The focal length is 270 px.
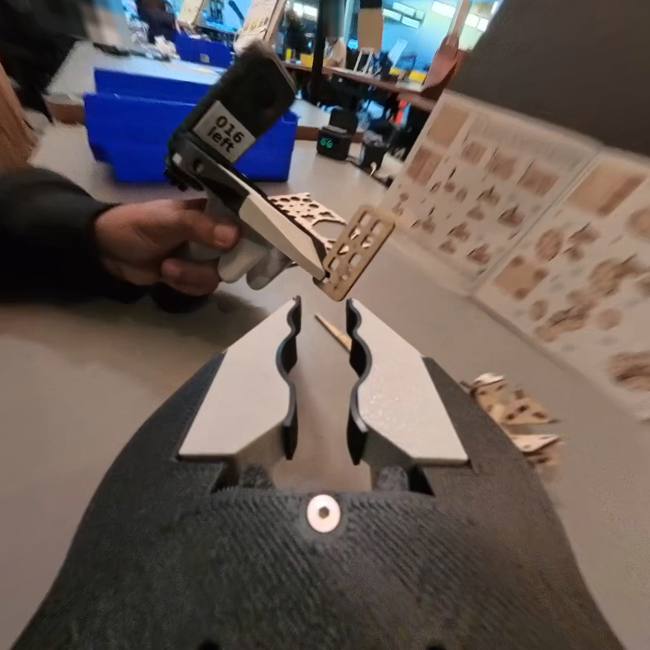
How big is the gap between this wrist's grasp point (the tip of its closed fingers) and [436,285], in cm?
23.7

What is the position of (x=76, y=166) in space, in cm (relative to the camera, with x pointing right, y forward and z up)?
(-37.7, 41.4, 24.1)

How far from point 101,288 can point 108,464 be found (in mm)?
152

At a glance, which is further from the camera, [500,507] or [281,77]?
[281,77]

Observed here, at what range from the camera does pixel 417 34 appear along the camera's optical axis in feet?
14.450

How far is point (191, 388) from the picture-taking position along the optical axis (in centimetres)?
8.1

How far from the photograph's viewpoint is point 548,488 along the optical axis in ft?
0.599

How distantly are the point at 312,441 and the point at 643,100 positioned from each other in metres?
0.411

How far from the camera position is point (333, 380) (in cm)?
21.9

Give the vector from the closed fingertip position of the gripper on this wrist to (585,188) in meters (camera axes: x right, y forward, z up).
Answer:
(0.244, 0.103, 0.113)

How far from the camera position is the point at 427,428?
2.74 inches

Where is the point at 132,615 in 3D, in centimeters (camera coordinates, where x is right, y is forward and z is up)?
(-2.7, 3.9, -4.1)

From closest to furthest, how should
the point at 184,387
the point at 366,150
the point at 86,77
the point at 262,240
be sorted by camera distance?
the point at 184,387
the point at 262,240
the point at 366,150
the point at 86,77

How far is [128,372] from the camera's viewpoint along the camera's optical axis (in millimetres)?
197

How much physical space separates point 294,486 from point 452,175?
14.38 inches

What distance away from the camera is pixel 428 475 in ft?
0.197

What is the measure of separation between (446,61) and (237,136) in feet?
7.771

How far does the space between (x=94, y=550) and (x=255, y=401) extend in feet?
0.131

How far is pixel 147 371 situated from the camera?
200 mm

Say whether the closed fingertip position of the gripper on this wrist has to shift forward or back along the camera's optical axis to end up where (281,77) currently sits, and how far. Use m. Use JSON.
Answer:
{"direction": "forward", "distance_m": 0.048}

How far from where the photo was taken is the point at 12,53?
1.366 metres

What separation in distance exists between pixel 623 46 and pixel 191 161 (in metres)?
0.405

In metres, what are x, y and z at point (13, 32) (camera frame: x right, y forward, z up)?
(-1.531, 1.341, 1.438)

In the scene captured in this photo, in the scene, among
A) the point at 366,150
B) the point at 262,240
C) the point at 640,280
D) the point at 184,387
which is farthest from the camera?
the point at 366,150

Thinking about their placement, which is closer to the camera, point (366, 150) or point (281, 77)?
point (281, 77)

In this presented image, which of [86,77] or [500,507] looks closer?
[500,507]

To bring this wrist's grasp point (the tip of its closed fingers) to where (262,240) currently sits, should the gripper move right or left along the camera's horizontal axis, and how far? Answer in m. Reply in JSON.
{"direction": "left", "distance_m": 0.039}
